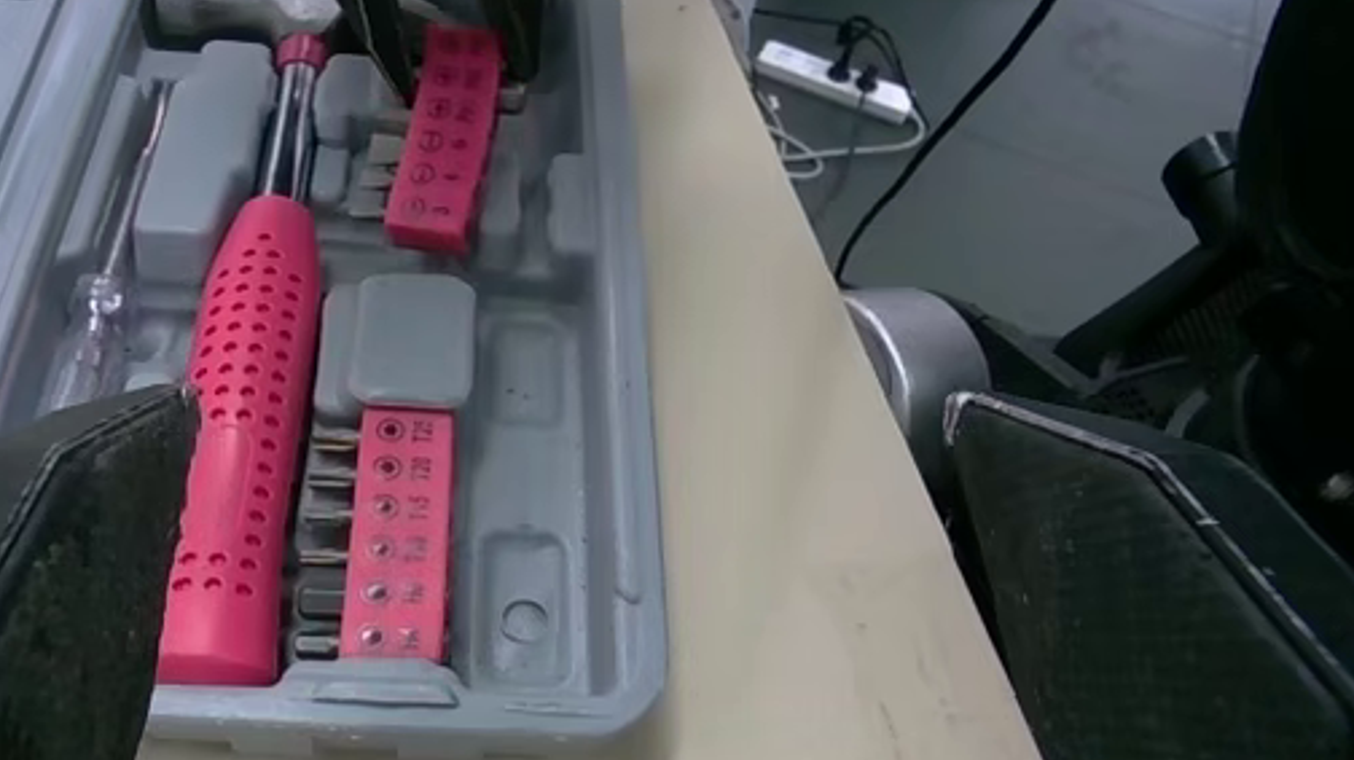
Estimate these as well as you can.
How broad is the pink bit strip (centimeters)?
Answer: 1.7 cm.
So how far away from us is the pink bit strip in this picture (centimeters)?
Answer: 17.7 cm.
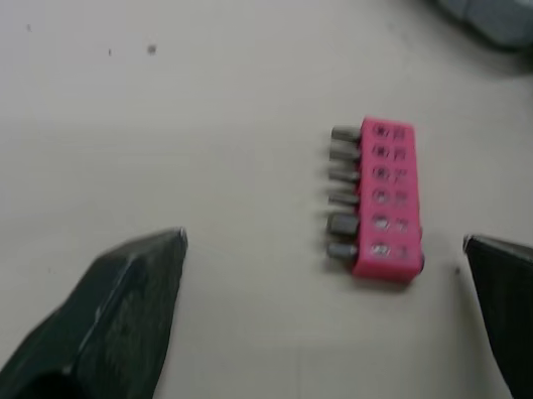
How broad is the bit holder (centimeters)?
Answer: 2.7 cm.
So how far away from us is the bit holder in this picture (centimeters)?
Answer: 11.7 cm.
